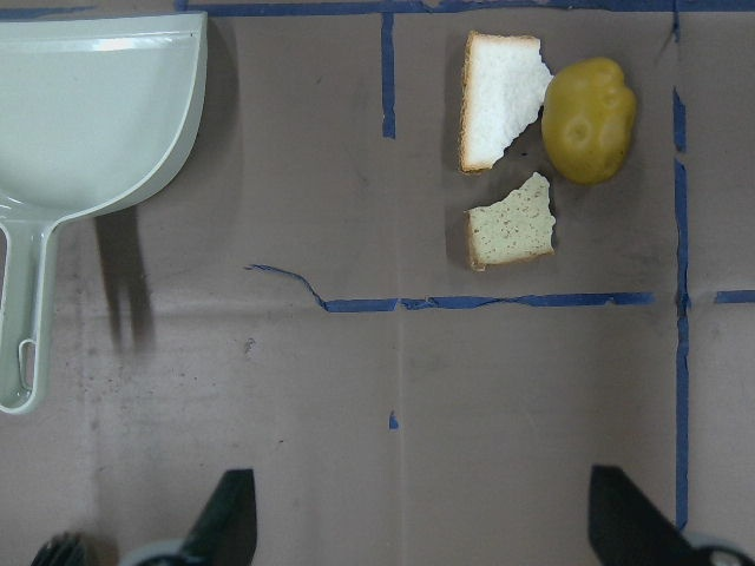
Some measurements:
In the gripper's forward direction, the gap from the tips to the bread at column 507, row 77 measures 28.7 cm.
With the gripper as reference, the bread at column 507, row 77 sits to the right.
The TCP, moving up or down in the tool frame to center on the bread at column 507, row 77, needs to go 18.7 cm up.
